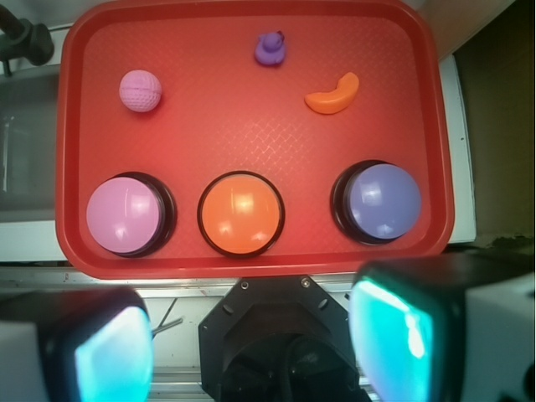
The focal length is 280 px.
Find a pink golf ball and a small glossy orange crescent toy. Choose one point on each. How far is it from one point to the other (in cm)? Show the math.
Pink golf ball: at (141, 91), depth ≈ 27.0 cm
Small glossy orange crescent toy: at (332, 95), depth ≈ 29.5 cm
Offset across the image ≈ 19.8 cm
Depth offset = 29.5 − 27.0 = 2.5 cm
Straight-line distance = √(offset across the image² + depth offset²) = √(19.8² + 2.5²) = 20.0 cm
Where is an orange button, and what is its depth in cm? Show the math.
Location: (241, 213)
Opposite edges: (198, 214), (283, 214)
Size in pixels = 283 − 198 = 85 px
Real size ≈ 8.2 cm
Distance from the camera = focal length × real size ÷ size in pixels = 280 × 8.2 ÷ 85 = 27.0 cm
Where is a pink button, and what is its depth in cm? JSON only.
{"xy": [126, 215], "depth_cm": 25.1}
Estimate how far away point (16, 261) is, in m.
0.30
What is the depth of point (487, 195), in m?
0.30
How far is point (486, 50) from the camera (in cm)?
27.8
